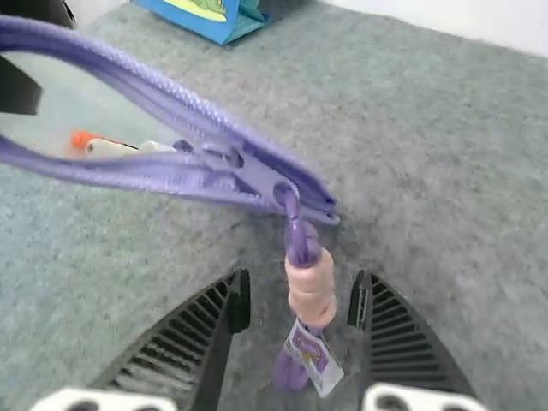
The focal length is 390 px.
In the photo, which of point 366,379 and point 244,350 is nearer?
point 366,379

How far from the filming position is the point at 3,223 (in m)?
0.328

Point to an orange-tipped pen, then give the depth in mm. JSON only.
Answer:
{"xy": [92, 143], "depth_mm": 181}

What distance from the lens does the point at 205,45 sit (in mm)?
464

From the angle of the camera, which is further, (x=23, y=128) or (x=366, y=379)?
(x=23, y=128)

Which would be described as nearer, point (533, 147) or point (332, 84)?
point (533, 147)

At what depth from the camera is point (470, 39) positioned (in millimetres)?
406

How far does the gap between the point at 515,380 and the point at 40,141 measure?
0.439 metres

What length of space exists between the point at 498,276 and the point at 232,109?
0.892ft

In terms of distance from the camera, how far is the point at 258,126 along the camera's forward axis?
363 mm

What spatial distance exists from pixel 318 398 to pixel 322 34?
383 millimetres

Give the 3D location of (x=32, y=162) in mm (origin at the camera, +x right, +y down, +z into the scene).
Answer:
(-94, -16, 145)

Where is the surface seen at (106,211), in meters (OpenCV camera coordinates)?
(-0.146, 0.004, 0.321)

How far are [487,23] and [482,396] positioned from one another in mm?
345

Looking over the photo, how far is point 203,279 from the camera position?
10.68 inches

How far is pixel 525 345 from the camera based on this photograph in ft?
0.726

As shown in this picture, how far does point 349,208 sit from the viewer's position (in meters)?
0.294

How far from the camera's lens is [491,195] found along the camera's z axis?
287 millimetres

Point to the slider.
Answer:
[278, 181]
